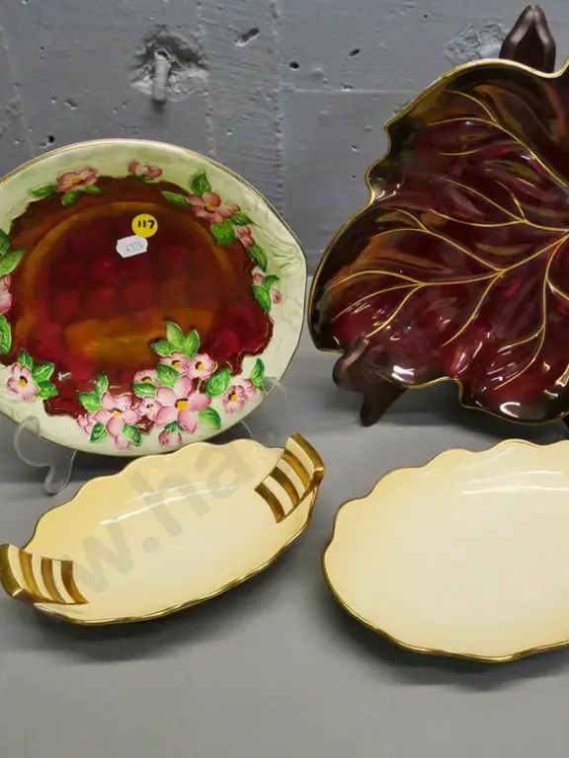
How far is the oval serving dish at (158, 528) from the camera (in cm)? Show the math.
Edge pixels: (3, 589), (323, 471)
Actual size ≈ 21.2 cm
Size in pixels = √((323 − 3)² + (589 − 471)²) = 341 px
Focal length ≈ 700 px
Distance from the camera = focal length × actual size ÷ size in pixels = 700 × 21.2 ÷ 341 = 43.5 cm
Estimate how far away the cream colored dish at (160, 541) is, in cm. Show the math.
Edge pixels: (6, 593), (325, 466)
Actual size ≈ 21.4 cm
Size in pixels = √((325 − 6)² + (593 − 466)²) = 343 px
Distance from the camera = focal length × actual size ÷ size in pixels = 700 × 21.4 ÷ 343 = 43.7 cm
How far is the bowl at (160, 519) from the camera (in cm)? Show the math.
Edge pixels: (3, 589), (324, 471)
Actual size ≈ 21.3 cm
Size in pixels = √((324 − 3)² + (589 − 471)²) = 342 px
Distance from the camera = focal length × actual size ÷ size in pixels = 700 × 21.3 ÷ 342 = 43.6 cm
